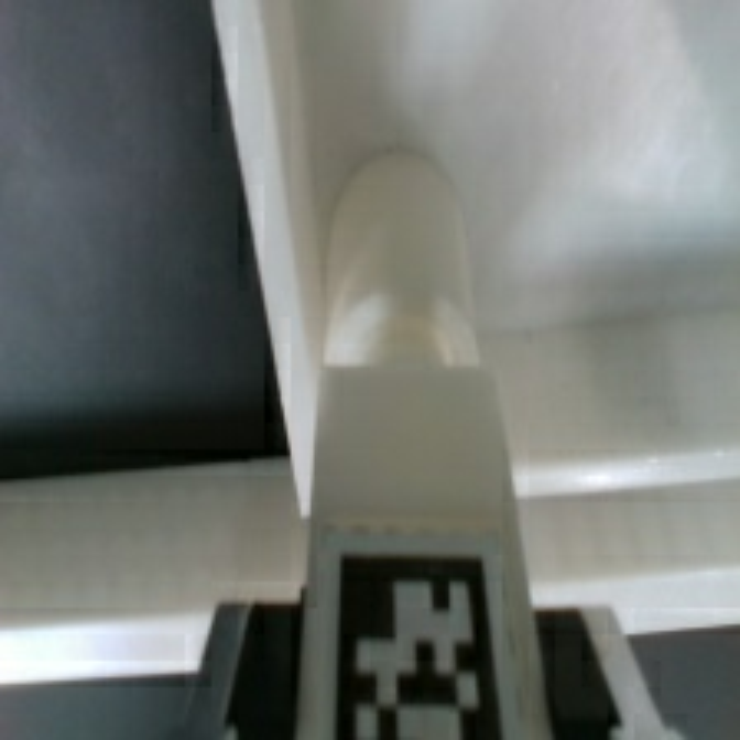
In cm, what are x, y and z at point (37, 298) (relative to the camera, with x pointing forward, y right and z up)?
(13.8, -8.9, 1.0)

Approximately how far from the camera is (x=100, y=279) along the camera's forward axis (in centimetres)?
13.6

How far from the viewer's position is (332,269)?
0.348 ft

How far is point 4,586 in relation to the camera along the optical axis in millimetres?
156

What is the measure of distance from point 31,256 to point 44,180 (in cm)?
1.6

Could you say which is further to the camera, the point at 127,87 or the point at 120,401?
the point at 120,401

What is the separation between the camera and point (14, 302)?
0.453 feet

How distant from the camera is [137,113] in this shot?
0.379ft

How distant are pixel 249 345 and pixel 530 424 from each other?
7.8 centimetres

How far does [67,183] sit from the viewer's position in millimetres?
123

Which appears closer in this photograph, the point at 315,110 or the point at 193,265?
the point at 315,110

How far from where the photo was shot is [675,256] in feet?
0.44

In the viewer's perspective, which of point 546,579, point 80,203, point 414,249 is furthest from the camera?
point 546,579

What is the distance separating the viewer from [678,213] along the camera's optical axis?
0.13m

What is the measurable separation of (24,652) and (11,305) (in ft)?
0.20

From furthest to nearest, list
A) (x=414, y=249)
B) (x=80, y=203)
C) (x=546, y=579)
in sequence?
(x=546, y=579) > (x=80, y=203) > (x=414, y=249)

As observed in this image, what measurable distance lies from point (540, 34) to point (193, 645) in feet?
0.43

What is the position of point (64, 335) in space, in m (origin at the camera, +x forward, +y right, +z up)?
(0.144, -0.085, 0.004)

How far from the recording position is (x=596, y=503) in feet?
0.51

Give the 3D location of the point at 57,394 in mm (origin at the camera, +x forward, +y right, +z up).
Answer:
(154, -93, -5)

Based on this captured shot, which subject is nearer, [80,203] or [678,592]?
[80,203]

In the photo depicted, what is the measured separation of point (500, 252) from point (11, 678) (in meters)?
0.16
